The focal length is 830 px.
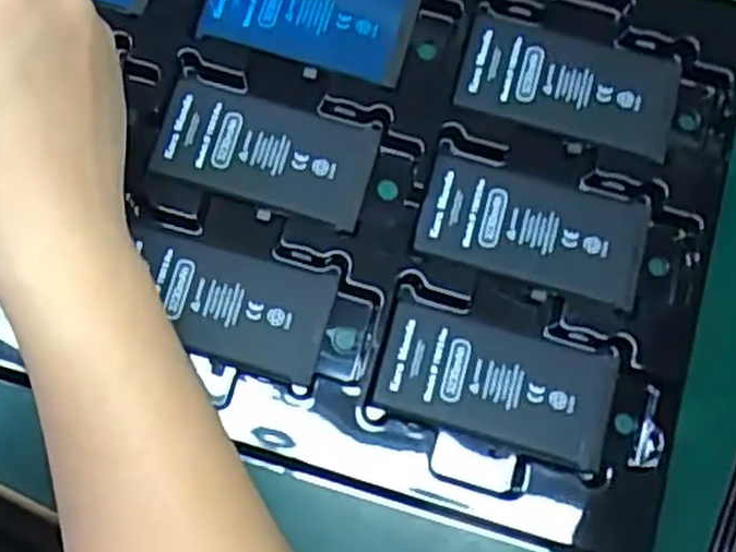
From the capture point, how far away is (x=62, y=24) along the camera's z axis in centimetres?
23.7

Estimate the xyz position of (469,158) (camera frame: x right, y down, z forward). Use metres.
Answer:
(0.039, -0.046, 0.339)

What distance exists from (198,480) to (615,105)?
223 millimetres

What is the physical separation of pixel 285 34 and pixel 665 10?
0.493 feet

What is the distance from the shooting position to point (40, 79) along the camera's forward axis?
0.233 m

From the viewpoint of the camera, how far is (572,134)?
346 millimetres

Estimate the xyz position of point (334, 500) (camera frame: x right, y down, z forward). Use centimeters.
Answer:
(-1.3, 8.1, 30.2)

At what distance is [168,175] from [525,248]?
0.465 feet

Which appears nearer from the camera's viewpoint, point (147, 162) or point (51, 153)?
point (51, 153)

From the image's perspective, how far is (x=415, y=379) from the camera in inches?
12.47

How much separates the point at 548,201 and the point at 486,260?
1.37 inches

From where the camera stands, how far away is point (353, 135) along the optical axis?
336 mm

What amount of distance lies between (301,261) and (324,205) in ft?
0.079

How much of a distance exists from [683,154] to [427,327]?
124 millimetres

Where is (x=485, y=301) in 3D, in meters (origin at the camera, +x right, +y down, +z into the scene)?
(0.044, 0.010, 0.327)

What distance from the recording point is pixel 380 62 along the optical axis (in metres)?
0.341

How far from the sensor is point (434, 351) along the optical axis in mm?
320

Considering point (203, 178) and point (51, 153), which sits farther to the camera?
point (203, 178)

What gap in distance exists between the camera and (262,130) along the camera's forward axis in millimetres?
331

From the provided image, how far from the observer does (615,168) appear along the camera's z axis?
0.345 metres

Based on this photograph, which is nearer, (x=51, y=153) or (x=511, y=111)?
(x=51, y=153)

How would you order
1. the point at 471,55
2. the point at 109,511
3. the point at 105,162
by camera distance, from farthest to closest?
the point at 471,55 > the point at 105,162 > the point at 109,511

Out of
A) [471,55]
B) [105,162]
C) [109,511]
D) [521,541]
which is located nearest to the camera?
[109,511]
